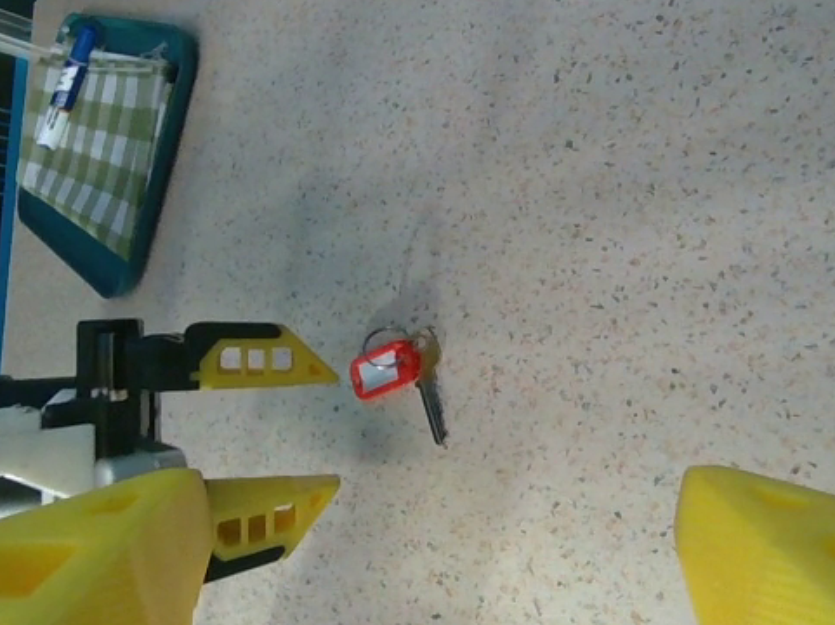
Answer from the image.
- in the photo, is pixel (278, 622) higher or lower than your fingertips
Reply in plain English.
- In the photo, pixel (278, 622) appears lower than the fingertips.
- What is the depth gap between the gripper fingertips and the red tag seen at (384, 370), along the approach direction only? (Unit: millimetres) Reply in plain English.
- Depth-wise, along the approach, the red tag seen at (384, 370) lies in front of the fingers by 201 mm.
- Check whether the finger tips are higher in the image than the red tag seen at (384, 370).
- No.
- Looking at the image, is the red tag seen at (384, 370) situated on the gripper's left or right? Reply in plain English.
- Relative to the gripper, the red tag seen at (384, 370) is on the left.
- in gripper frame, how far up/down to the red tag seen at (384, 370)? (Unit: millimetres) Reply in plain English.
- The gripper's vertical error to the red tag seen at (384, 370), expressed in its own frame, is 127 mm down.
